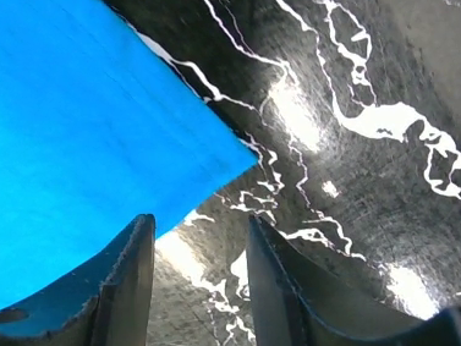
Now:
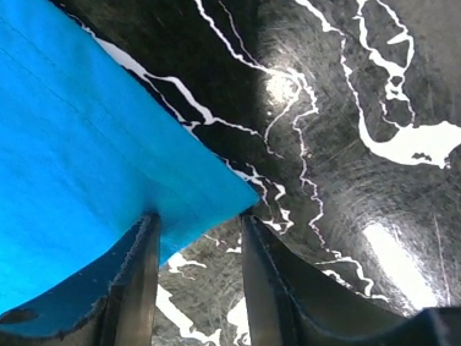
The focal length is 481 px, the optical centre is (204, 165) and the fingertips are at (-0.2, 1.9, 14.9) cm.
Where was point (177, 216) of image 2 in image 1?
[194, 176]
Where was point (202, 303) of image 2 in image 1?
[210, 255]
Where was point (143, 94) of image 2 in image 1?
[170, 75]
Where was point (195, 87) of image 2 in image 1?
[207, 71]
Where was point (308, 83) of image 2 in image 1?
[292, 70]
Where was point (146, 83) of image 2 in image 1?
[171, 67]
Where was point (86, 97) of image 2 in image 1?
[128, 76]
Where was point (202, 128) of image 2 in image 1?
[213, 103]
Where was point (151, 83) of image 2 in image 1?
[175, 67]
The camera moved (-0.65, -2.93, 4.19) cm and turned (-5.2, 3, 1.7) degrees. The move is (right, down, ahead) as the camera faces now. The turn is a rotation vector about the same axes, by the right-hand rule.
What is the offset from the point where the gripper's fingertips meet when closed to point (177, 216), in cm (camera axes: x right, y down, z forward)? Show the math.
Same point in image 1: (194, 176)
Lens distortion: small
With the camera's turn undone = (194, 176) rotated by (5.2, -3, -1.7) degrees = (168, 133)
Disparity in y = 133 − 216 = -83 px
Pixels from centre = 133 − 165 = -32 px
Depth = (focal length × move down − pixels from centre × move ahead) / disparity = (481 × (-2.93) − (-32) × 4.19) / (-83) = (-1409.33 − (-134.08)) / (-83) = -1275.25 / (-83) = 15.4 cm
Right of the camera = (x − centre x) × depth / focal length = (177 − 204) × 15.4 / 481 = -0.9 cm
Down from the camera = (y − centre y) × depth / focal length = (216 − 165) × 15.4 / 481 = 1.6 cm
From the fingertips = (right, down, depth) − fingertips = (-0.9, 1.6, 15.4) − (-0.2, 1.9, 14.9) = (-0.7, -0.3, 0.5) cm
Between the fingers? maybe
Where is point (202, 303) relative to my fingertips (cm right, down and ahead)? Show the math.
Same point in image 1: (210, 255)
Lens distortion: small
With the camera's turn undone = (210, 255) rotated by (5.2, -3, -1.7) degrees = (187, 211)
Disparity in y = 211 − 303 = -92 px
Pixels from centre = 211 − 165 = 46 px
Depth = (focal length × move down − pixels from centre × move ahead) / disparity = (481 × (-2.93) − 46 × 4.19) / (-92) = (-1409.33 − 192.74) / (-92) = -1602.07 / (-92) = 17.4 cm
Right of the camera = (x − centre x) × depth / focal length = (202 − 204) × 17.4 / 481 = -0.1 cm
Down from the camera = (y − centre y) × depth / focal length = (303 − 165) × 17.4 / 481 = 5.0 cm
From the fingertips = (right, down, depth) − fingertips = (-0.1, 5.0, 17.4) − (-0.2, 1.9, 14.9) = (0.1, 3.1, 2.5) cm
Between the fingers? no
